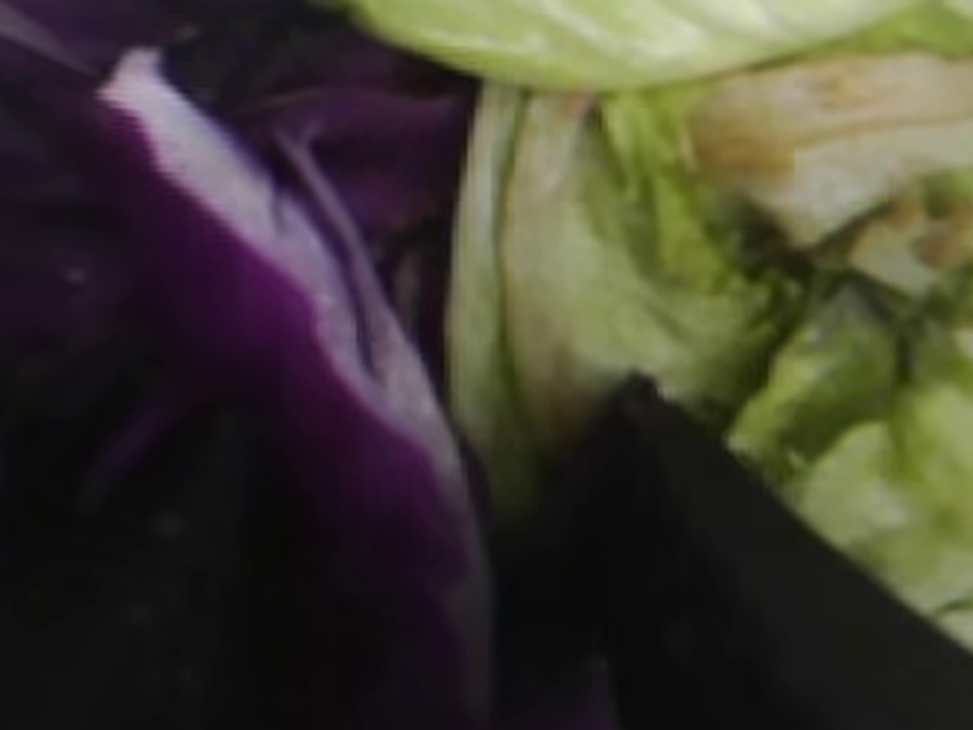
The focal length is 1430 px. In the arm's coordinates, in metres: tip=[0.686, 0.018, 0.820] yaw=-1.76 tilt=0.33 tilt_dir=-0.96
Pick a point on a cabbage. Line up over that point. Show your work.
Cabbage: at (246, 308)
Spot straight below the gripper: (435, 512)
Error right in the image ≈ -0.016 m
Error up in the image ≈ 0.018 m
Image right, in the arm's axes = (cos(yaw), sin(yaw)) = (cos(-1.76), sin(-1.76)) = (-0.188, -0.982)
Image up, in the arm's axes = (-sin(yaw), cos(yaw)) = (0.982, -0.188)
Move = error right · image right + error up · image up = -0.016 · (-0.188, -0.982) + 0.018 · (0.982, -0.188) = (0.021, 0.012) m
New position = tip + move = (0.686, 0.018) + (0.021, 0.012) = (0.707, 0.030) m
Length of the move = √(0.021² + 0.012²) = 0.024 m
Lined up before moving (within 0.02 m)? 0.024 ≥ 0.02, so no
